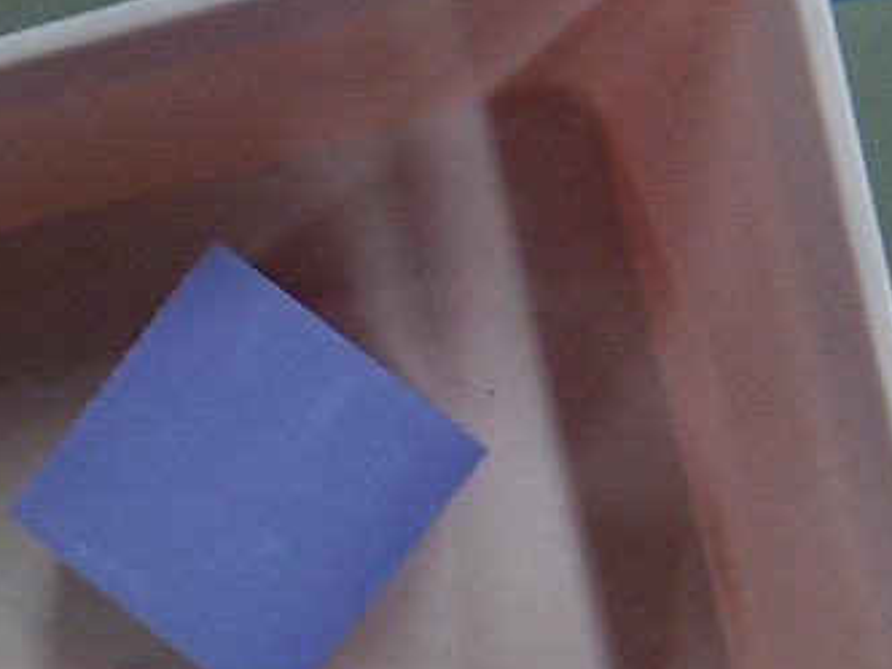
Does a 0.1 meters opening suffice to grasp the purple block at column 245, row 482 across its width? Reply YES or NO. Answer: YES
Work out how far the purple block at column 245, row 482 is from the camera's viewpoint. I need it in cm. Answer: roughly 22 centimeters
